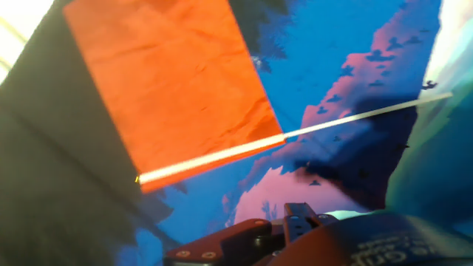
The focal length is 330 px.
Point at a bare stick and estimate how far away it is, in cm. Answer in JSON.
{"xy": [363, 117], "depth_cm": 40.4}
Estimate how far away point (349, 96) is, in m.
0.403
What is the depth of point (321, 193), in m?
0.424
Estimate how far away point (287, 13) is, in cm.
39.8
